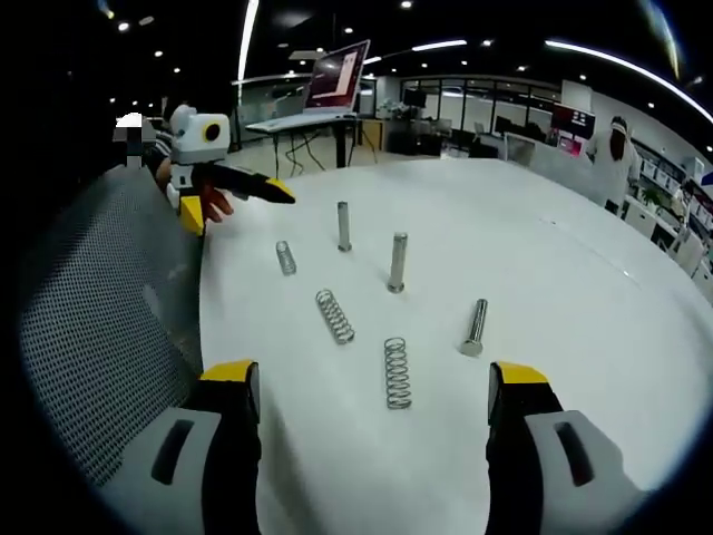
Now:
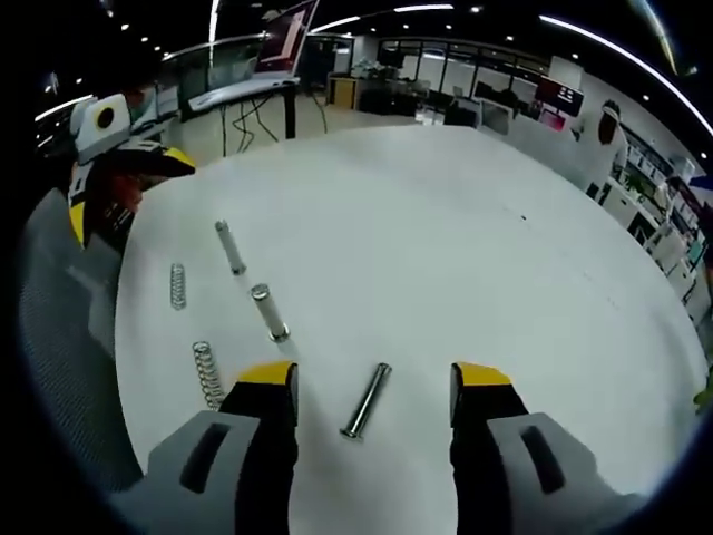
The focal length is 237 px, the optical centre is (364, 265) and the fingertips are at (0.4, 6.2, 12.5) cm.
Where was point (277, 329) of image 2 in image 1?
[398, 280]
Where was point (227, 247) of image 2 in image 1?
[342, 226]
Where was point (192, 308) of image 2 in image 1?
[300, 275]
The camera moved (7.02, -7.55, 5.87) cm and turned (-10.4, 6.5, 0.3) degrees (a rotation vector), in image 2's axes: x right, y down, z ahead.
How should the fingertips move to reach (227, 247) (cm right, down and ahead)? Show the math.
Match in image 1: (342, 226)
Lens distortion: too large to triangulate
Depth by eye ≈ 18.8 cm
Right of the camera ≈ -12.4 cm
Down from the camera ≈ -1.6 cm
Offset = (right, down, depth) - fingertips = (-12.4, -1.6, 18.8) - (0.4, 6.2, 12.5) = (-12.8, -7.8, 6.3) cm
If I closed now, would that point be between the fingertips? no
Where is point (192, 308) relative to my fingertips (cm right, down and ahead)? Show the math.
Match in image 1: (300, 275)
Lens distortion: too large to triangulate
Depth by eye ≈ 17.9 cm
Right of the camera ≈ -16.5 cm
Down from the camera ≈ 4.1 cm
Offset = (right, down, depth) - fingertips = (-16.5, 4.1, 17.9) - (0.4, 6.2, 12.5) = (-16.9, -2.1, 5.4) cm
If I closed now, would that point be between the fingertips? no
